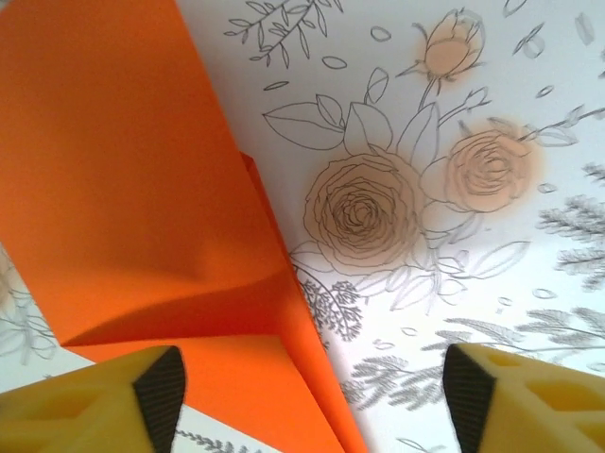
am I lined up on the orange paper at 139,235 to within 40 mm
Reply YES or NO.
NO.

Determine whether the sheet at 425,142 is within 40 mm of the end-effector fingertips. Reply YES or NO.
NO.

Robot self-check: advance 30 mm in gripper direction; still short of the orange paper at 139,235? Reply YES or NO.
YES.

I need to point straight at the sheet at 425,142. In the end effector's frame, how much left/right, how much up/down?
36 mm right, then 45 mm up.

